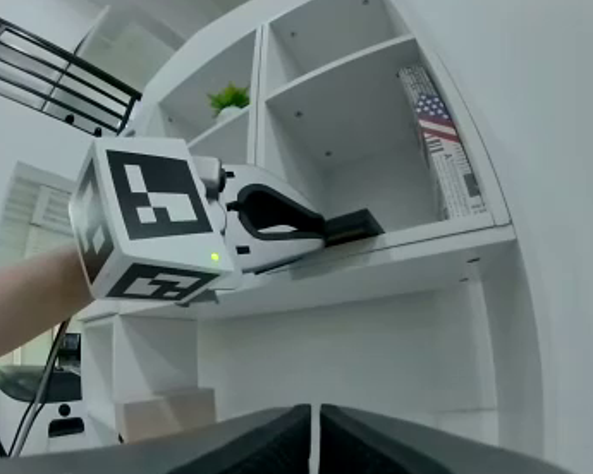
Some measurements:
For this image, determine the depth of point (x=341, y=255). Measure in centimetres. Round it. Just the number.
27
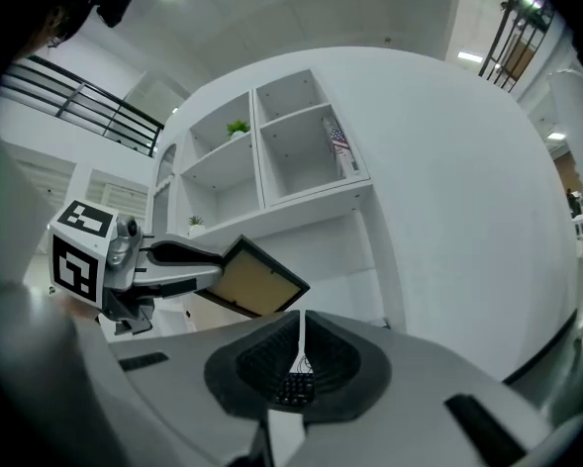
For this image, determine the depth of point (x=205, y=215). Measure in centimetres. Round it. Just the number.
70
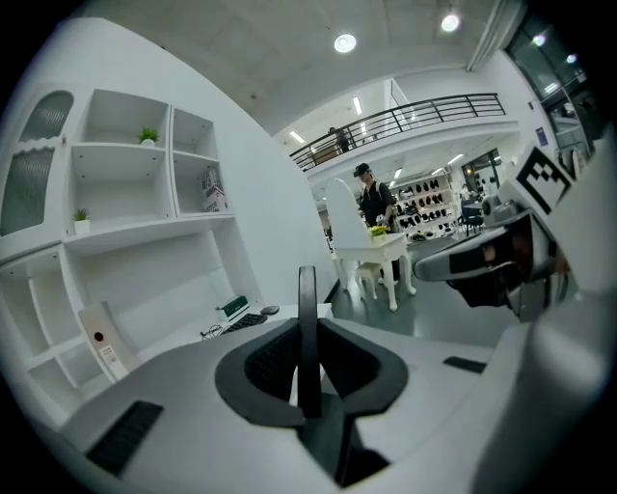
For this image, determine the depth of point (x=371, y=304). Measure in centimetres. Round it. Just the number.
167
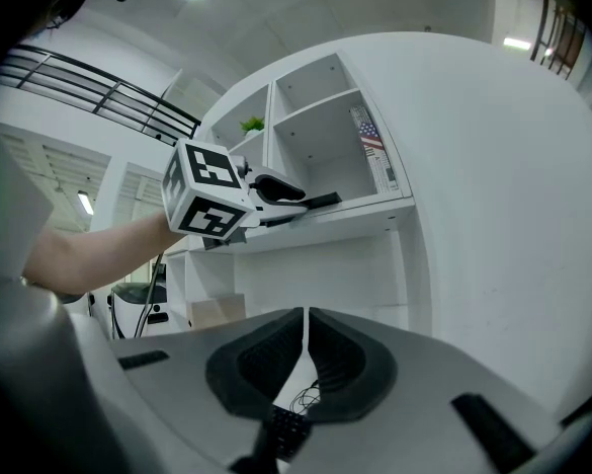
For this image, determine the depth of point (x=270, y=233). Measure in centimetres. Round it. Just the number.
34
